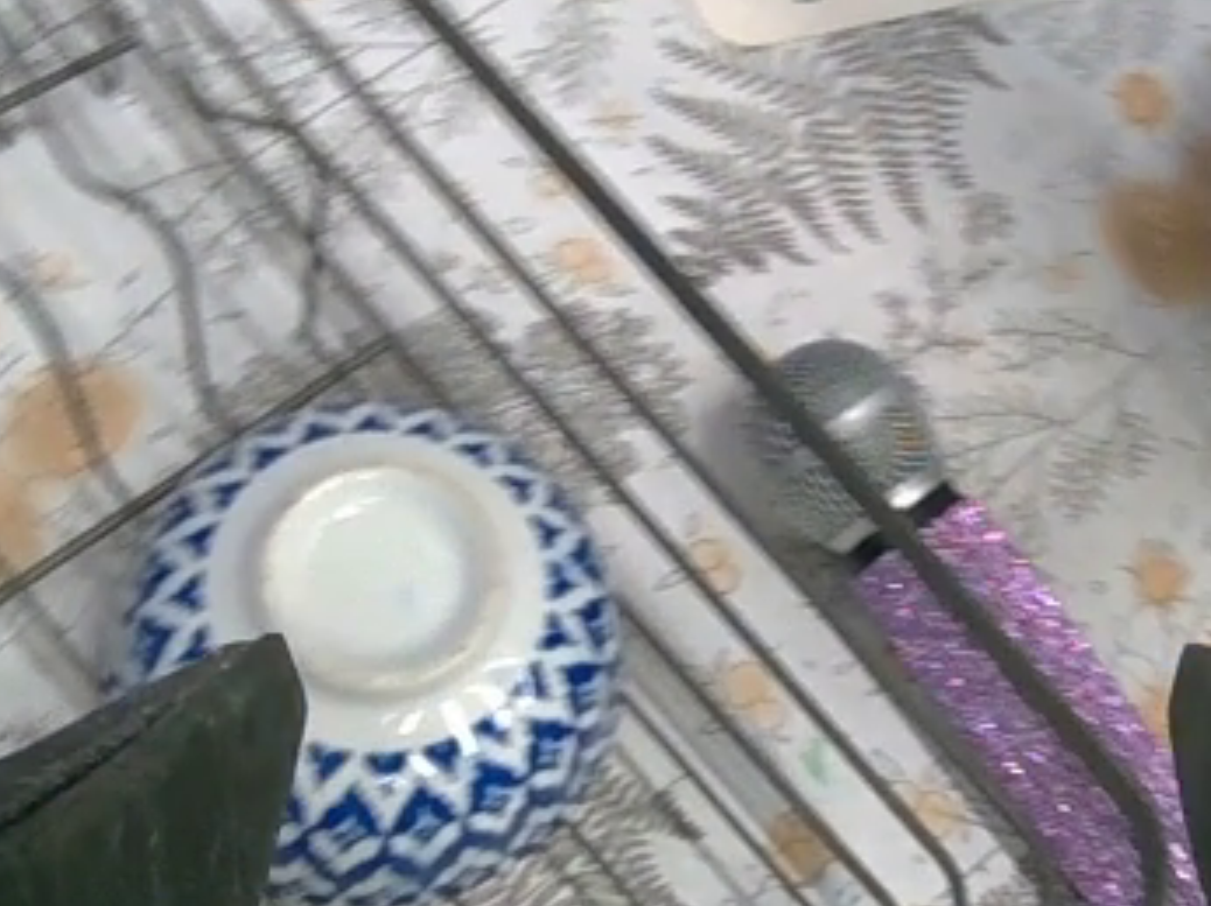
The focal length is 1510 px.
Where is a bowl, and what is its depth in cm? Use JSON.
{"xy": [369, 533], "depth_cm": 30.4}
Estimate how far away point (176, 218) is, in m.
0.405
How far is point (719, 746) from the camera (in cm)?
38.9
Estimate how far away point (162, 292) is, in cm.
39.5
